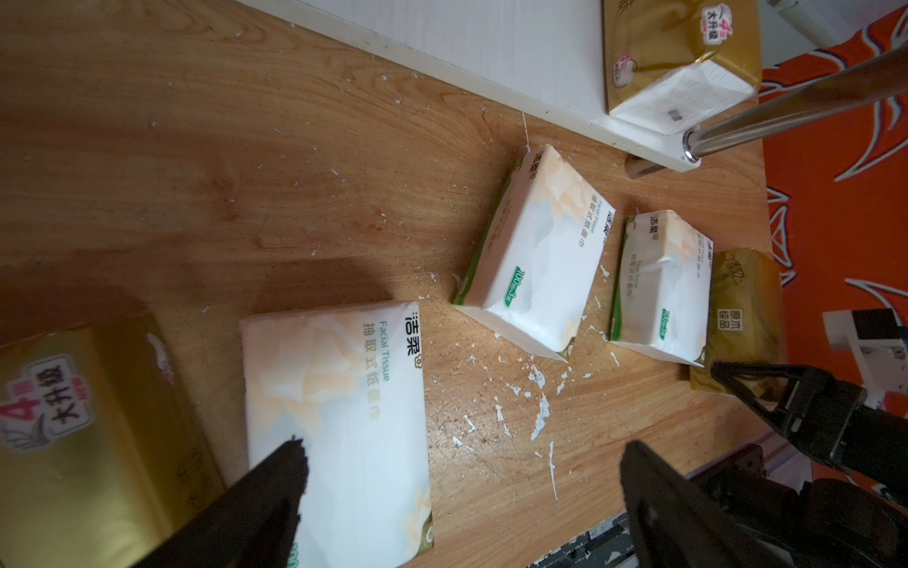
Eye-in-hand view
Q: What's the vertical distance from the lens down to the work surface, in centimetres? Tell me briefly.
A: The camera is 22.6 cm above the work surface.
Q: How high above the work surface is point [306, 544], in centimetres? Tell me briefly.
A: Point [306, 544] is 5.5 cm above the work surface.
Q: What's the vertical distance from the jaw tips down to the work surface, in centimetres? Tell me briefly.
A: The fingertips are 13.9 cm off the work surface.
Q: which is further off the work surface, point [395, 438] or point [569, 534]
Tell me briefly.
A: Of point [395, 438] and point [569, 534], point [395, 438] is higher.
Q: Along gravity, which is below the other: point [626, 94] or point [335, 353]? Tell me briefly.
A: Of point [626, 94] and point [335, 353], point [335, 353] is lower.
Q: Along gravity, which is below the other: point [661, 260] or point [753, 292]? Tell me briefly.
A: Of point [661, 260] and point [753, 292], point [661, 260] is lower.
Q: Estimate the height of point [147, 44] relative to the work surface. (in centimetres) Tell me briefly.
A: Measured up from the work surface, point [147, 44] is at 0.0 cm.
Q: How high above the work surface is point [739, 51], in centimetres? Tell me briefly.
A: Relative to the work surface, the height of point [739, 51] is 14.0 cm.
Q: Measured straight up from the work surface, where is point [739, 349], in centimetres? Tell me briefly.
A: Point [739, 349] is 6.3 cm above the work surface.
